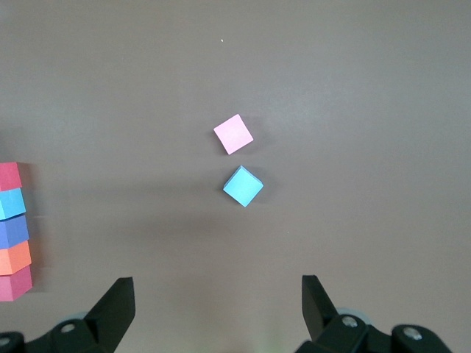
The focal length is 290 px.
Can I get the width of the pink block @ (232, 132), in millimetres? Roughly is fine. Reply in plain English.
=> Somewhere near 56 millimetres.
From the camera, how far is the red block @ (10, 180), in millimetres? Roughly is fine. Reply in plain English.
=> The red block @ (10, 180) sits about 633 millimetres away.
depth from camera for the pink block @ (232, 132)
Use millimetres. Roughly is fine. Reply in plain English.
=> Its depth is about 577 millimetres.
